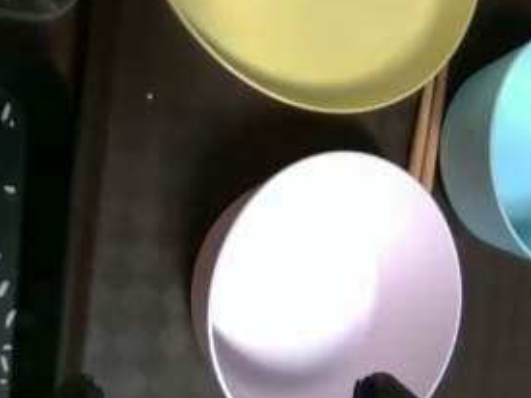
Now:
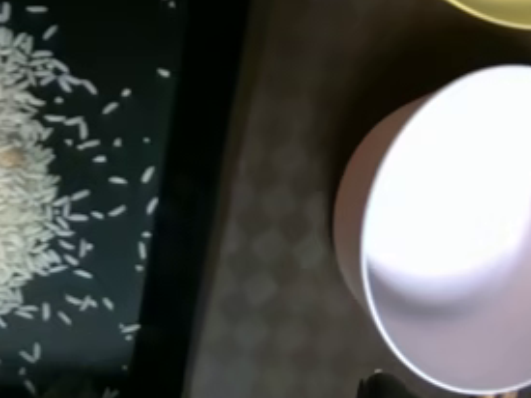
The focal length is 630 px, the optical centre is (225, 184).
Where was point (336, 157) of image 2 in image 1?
[189, 247]
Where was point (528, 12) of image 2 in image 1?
[347, 97]
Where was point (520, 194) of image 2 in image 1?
[364, 259]
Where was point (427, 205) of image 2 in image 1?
[280, 281]
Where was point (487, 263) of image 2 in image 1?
[344, 327]
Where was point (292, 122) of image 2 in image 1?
[142, 220]
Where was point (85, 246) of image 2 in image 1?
out of view
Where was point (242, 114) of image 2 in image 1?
[91, 219]
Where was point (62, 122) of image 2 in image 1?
out of view
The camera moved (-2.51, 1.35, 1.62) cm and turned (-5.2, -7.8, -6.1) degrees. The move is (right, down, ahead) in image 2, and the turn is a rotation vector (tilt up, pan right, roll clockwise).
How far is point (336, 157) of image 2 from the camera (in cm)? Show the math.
Match in image 1: (189, 247)
Lens distortion: small
Corrected for the turn = (189, 247) rotated by (5.2, 7.8, 6.1) degrees = (271, 190)
Disparity in x = 271 - 336 = -65 px
Pixels from centre = 271 - 225 = 46 px
Depth = (focal length × move right - pixels from centre × move ahead) / disparity = (630 × (-2.51) - 46 × 1.62) / (-65) = (-1581.3 - 74.52) / (-65) = -1655.82 / (-65) = 25.5 cm
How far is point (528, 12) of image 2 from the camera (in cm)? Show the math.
Match in image 1: (347, 97)
Lens distortion: small
Corrected for the turn = (347, 97) rotated by (5.2, 7.8, 6.1) degrees = (454, 52)
Disparity in x = 454 - 528 = -74 px
Pixels from centre = 454 - 225 = 229 px
Depth = (focal length × move right - pixels from centre × move ahead) / disparity = (630 × (-2.51) - 229 × 1.62) / (-74) = (-1581.3 - 370.98) / (-74) = -1952.28 / (-74) = 26.4 cm
